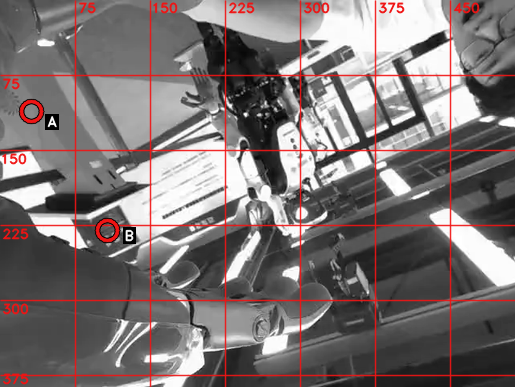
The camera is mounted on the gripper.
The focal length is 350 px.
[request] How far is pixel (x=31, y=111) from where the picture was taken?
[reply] 1.23 m.
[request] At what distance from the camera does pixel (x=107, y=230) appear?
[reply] 8.44 m.
